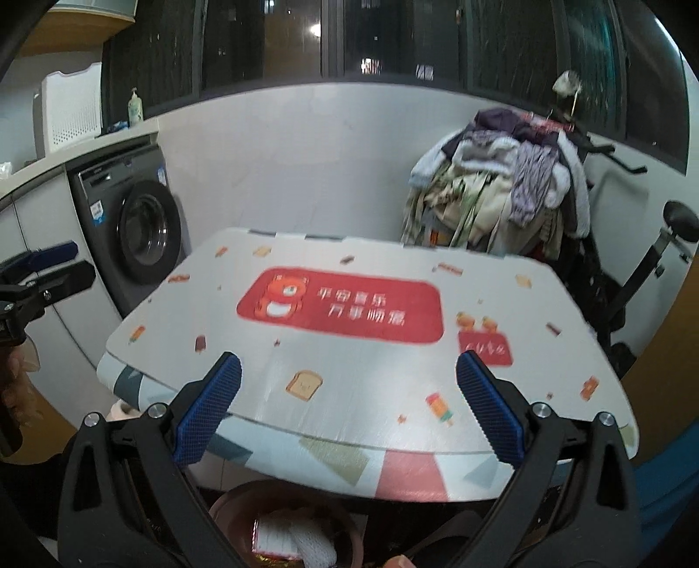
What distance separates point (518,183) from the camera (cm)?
The camera is 72.0 centimeters from point (518,183).
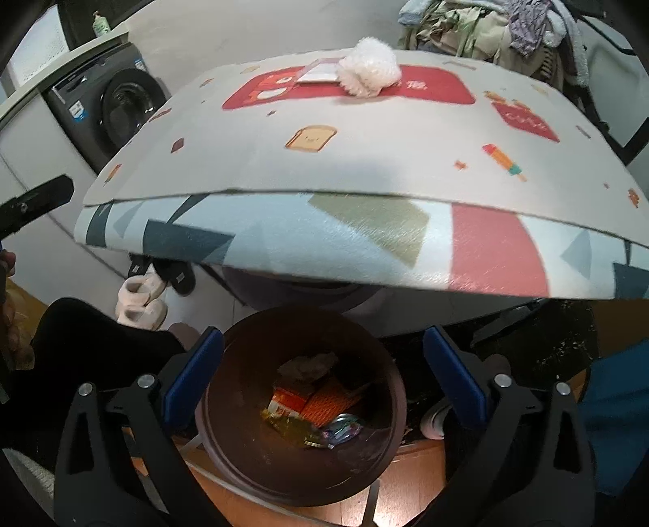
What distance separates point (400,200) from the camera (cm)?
The camera is 16.7 centimeters from point (400,200).
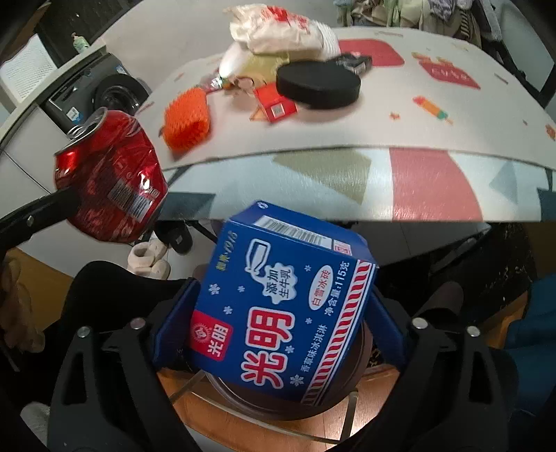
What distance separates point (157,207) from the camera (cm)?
The camera is 15.0 centimeters from point (157,207).
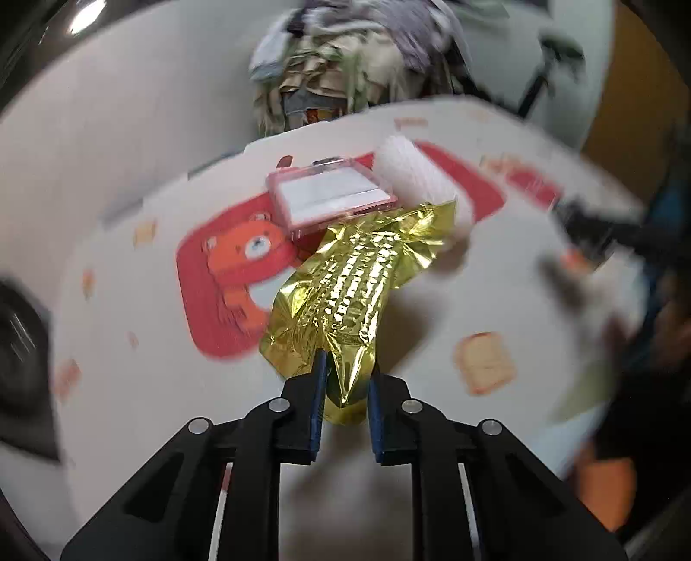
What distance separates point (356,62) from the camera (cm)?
The camera is 54.1 centimeters from point (356,62).
